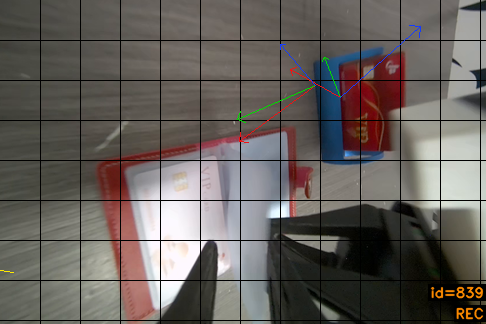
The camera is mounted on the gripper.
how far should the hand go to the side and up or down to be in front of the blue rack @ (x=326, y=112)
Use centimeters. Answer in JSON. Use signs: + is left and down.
{"left_cm": -9.4, "down_cm": -2.5}
